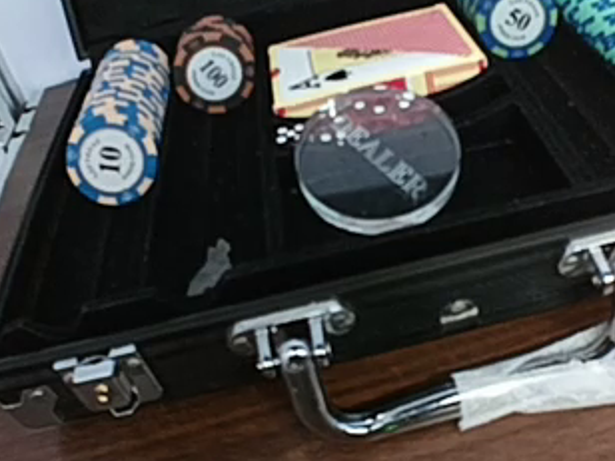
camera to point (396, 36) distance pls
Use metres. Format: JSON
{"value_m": 0.301}
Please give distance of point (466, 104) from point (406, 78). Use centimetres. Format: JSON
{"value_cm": 2.7}
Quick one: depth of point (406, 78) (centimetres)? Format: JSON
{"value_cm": 27.3}
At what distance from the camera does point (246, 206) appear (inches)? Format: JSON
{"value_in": 10.2}
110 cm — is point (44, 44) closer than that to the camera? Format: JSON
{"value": true}
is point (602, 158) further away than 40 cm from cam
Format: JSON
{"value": false}
